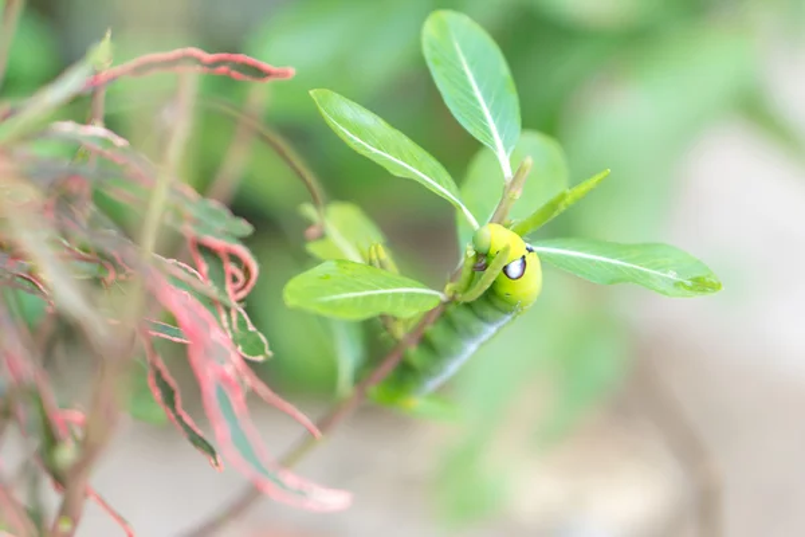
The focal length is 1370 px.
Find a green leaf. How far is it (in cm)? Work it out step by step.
Position in the image: (631, 265)
Opposite edges: (534, 247), (719, 282)
Apparent span = √((719 - 534)² + (282 - 247)²) = 188 px
Real span ≈ 3.4 cm
Distance from the camera = focal length × real span / apparent span = 1370 × 3.4 / 188 = 24.8 cm
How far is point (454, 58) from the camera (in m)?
0.267
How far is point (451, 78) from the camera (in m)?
0.263
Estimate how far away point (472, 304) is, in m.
0.251
